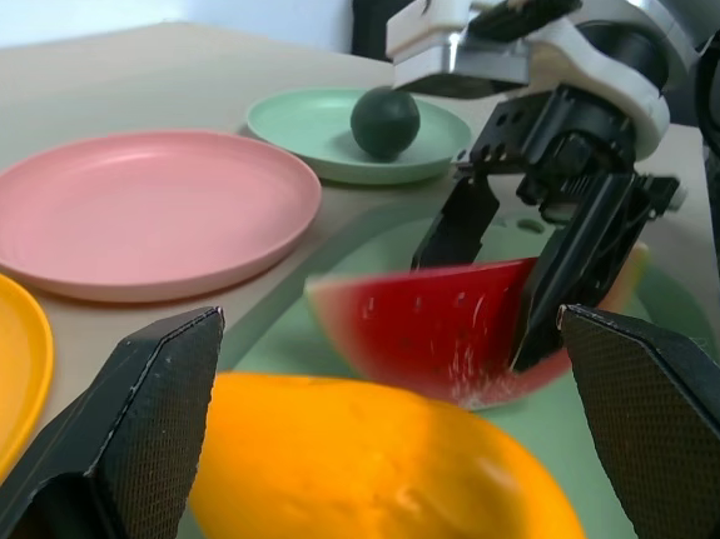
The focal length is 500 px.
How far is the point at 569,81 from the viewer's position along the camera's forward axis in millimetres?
187

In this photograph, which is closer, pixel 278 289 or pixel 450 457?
pixel 450 457

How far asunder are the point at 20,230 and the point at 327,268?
6.84 inches

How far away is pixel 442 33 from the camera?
169mm

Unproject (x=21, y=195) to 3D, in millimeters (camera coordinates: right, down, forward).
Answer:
(-210, -46, 300)

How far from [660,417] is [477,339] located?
10.8 cm

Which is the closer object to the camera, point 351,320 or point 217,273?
point 351,320

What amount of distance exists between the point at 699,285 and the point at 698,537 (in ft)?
0.924

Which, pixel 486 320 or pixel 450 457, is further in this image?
pixel 486 320

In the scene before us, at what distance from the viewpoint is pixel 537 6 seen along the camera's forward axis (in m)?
0.151

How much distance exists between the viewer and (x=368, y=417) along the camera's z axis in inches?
4.75

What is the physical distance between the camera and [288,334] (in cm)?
22.6

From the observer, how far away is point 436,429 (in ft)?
0.393

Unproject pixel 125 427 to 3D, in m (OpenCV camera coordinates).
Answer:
(-0.029, 0.020, 0.061)

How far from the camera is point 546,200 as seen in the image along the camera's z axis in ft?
0.677

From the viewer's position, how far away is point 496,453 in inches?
4.62

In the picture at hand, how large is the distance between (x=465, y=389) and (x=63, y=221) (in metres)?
0.252

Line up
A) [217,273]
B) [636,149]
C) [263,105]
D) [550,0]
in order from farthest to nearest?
[263,105], [217,273], [636,149], [550,0]

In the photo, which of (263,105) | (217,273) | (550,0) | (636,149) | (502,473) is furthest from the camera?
(263,105)

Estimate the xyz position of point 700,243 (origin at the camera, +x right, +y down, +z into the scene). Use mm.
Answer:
(234, -18, 342)

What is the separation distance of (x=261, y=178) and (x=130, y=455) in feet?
1.044

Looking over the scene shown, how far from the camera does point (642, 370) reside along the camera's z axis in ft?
0.246

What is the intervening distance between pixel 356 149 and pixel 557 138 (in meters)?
0.255
